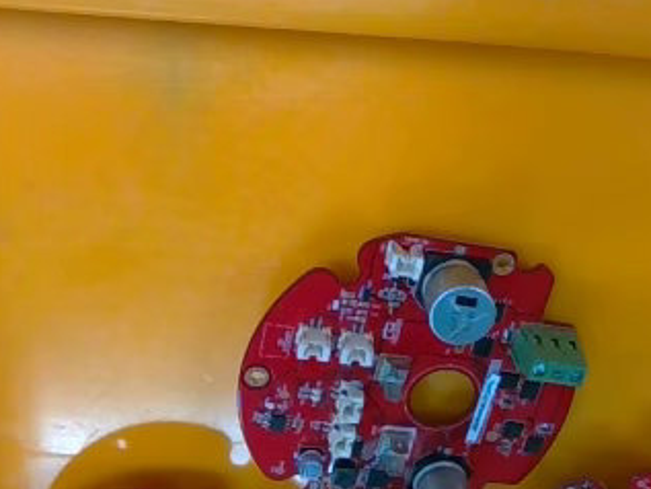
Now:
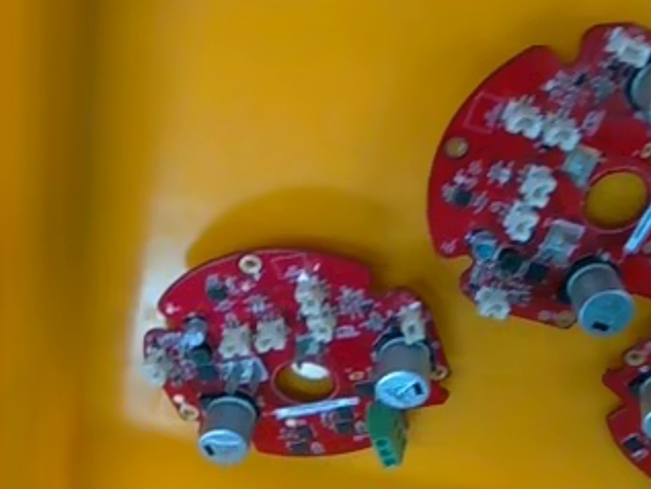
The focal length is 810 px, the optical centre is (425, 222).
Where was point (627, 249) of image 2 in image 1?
[469, 441]
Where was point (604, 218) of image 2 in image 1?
[439, 414]
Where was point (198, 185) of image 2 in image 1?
[25, 438]
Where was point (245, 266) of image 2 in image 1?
out of view
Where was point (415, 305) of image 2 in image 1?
out of view
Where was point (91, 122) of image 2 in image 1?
out of view
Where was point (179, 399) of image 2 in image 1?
out of view
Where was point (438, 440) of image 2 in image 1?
out of view
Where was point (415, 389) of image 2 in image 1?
out of view
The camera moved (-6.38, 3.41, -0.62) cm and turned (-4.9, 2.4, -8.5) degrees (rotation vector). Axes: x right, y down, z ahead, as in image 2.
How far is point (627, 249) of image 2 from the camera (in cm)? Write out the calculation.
Match in image 1: (469, 441)
Lens distortion: small
Without the rotation = (469, 441) rotated by (4.9, -2.4, 8.5) degrees = (407, 370)
Disparity in x = 407 − 627 = -220 px
Pixels from centre = 407 − 425 = -18 px
Depth = (focal length × move right − pixels from centre × move ahead) / disparity = (810 × (-6.38) − (-18) × (-0.62)) / (-220) = (-5167.8 − 11.16) / (-220) = -5178.96 / (-220) = 23.5 cm
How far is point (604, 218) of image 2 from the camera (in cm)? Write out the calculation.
Match in image 1: (439, 414)
Lens distortion: small
Without the rotation = (439, 414) rotated by (4.9, -2.4, 8.5) degrees = (382, 340)
Disparity in x = 382 − 604 = -222 px
Pixels from centre = 382 − 425 = -43 px
Depth = (focal length × move right − pixels from centre × move ahead) / disparity = (810 × (-6.38) − (-43) × (-0.62)) / (-222) = (-5167.8 − 26.66) / (-222) = -5194.46 / (-222) = 23.4 cm
